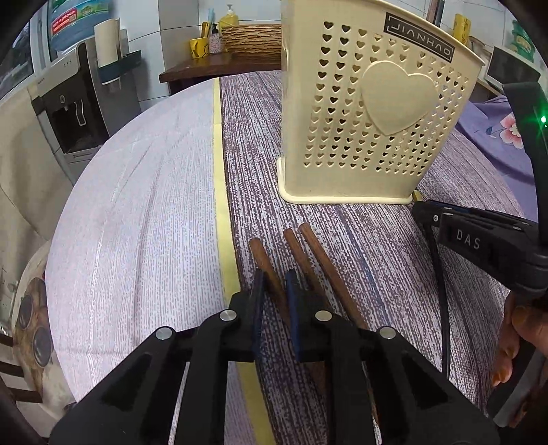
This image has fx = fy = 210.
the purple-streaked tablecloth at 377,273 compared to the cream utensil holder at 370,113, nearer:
The cream utensil holder.
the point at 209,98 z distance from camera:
29.7 cm.
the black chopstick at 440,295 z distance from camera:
11.8 cm.
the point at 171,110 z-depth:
27.9 cm.
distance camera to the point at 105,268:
12.2 cm.
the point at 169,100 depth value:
31.0 cm.
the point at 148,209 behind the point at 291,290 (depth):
5.9 cm.
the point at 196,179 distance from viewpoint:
18.1 cm.
